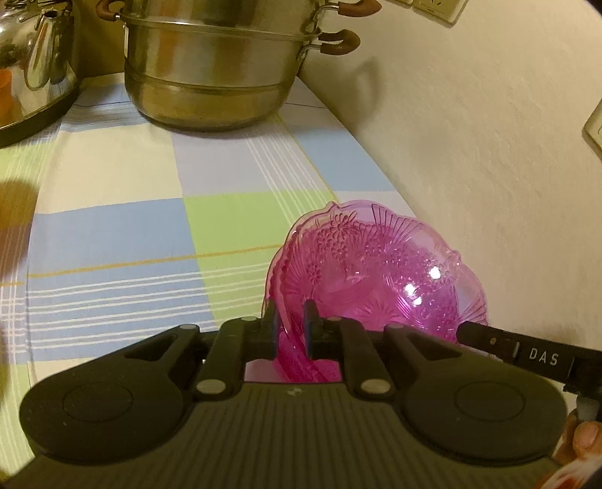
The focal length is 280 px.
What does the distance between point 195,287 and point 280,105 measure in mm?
291

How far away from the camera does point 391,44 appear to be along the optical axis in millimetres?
349

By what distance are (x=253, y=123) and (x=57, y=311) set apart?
32.8 cm

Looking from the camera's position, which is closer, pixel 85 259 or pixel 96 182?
pixel 85 259

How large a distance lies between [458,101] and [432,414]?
14.56 inches

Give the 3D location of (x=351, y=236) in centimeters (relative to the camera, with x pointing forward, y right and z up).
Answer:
(23.1, 4.8, 0.2)

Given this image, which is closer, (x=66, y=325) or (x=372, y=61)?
(x=66, y=325)

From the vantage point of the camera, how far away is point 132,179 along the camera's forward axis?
26.1 cm

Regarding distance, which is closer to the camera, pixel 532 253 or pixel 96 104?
pixel 532 253

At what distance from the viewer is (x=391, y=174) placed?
0.411 metres

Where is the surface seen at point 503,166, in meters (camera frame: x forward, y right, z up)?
(0.252, 0.246, 0.084)

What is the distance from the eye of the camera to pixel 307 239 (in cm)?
20.5

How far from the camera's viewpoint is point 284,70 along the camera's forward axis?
31.0 centimetres

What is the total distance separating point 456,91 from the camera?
28.3 cm

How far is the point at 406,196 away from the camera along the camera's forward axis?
0.392 m

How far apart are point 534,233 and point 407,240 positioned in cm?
16.8

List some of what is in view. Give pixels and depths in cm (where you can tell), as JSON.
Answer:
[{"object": "checked tablecloth", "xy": [124, 240], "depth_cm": 21.9}, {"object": "pink bowl", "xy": [379, 270], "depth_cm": 23.8}, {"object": "steel steamer pot", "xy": [214, 75], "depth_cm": 26.6}, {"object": "kettle", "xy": [33, 64]}]

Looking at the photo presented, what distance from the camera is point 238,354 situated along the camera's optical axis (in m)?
0.076
